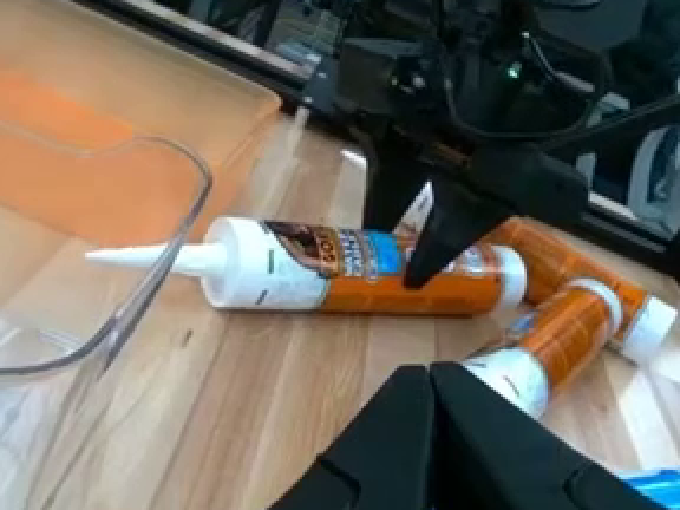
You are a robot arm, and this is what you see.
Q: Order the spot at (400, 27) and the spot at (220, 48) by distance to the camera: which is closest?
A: It looks like the spot at (400, 27) is nearer.
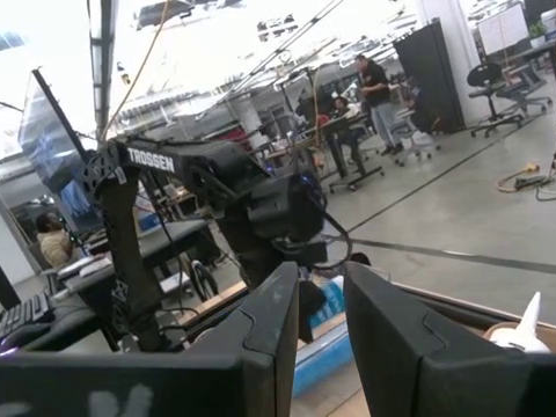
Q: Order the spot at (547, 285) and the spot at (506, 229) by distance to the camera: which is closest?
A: It looks like the spot at (547, 285) is nearer.
